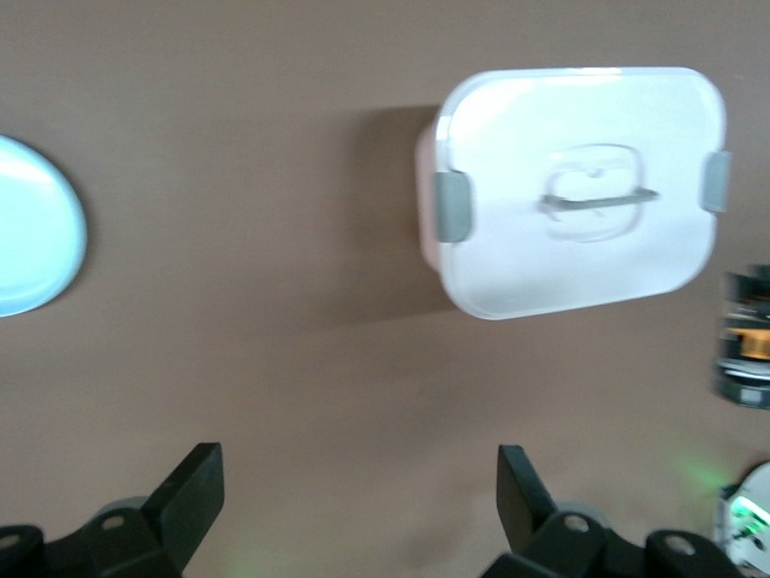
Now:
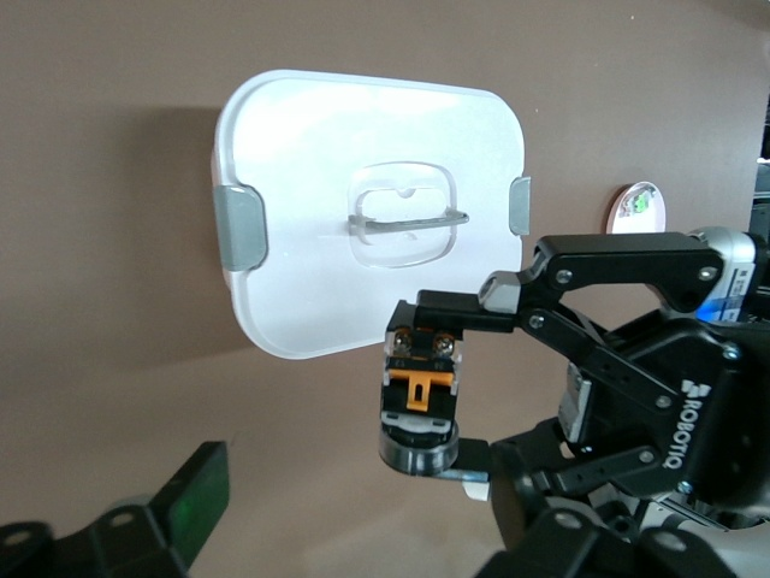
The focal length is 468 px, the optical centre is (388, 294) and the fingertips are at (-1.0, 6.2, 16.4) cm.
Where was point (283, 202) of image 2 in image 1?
[486, 185]
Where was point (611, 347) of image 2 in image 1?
out of view
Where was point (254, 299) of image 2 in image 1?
[460, 266]
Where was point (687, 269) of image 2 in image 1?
out of view
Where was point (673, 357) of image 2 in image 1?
out of view
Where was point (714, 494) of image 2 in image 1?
out of view
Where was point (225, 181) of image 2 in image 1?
[441, 168]
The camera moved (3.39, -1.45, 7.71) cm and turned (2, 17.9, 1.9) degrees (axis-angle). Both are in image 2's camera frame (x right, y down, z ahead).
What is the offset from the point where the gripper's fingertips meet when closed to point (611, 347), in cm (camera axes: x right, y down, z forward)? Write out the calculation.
Match in image 1: out of view, so can't triangulate
Depth by eye ≈ 21.1 cm
Right of the camera = (x − centre x) × depth ÷ focal length = (611 − 388) × 21.1 ÷ 468 = 10.1 cm
Down from the camera = (y − centre y) × depth ÷ focal length = (347 − 294) × 21.1 ÷ 468 = 2.4 cm
Offset = (right, down, depth) − fingertips = (10.1, 2.4, 21.1) − (-1.0, 6.2, 16.4) = (11.1, -3.8, 4.7) cm
Would the fingertips close on that exact spot? no
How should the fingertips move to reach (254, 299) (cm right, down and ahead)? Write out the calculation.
Match in image 1: (460, 266)
Lens distortion: small
Corrected for the turn = (460, 266) rotated by (-2, -17.9, -1.9) degrees = (312, 283)
Parallax in x = 312 − 254 = 58 px
Pixels from centre = 312 − 388 = -76 px
Depth = (focal length × move right − pixels from centre × move ahead) ÷ parallax = (468 × 3.39 − (-76) × 7.71) ÷ 58 = (1586.52 − (-585.96)) ÷ 58 = 2172.48 ÷ 58 = 37.5 cm
Right of the camera = (x − centre x) × depth ÷ focal length = (254 − 388) × 37.5 ÷ 468 = -10.7 cm
Down from the camera = (y − centre y) × depth ÷ focal length = (299 − 294) × 37.5 ÷ 468 = 0.4 cm
Offset = (right, down, depth) − fingertips = (-10.7, 0.4, 37.5) − (-1.0, 6.2, 16.4) = (-9.7, -5.8, 21.1) cm
Would the fingertips close on that exact spot? no
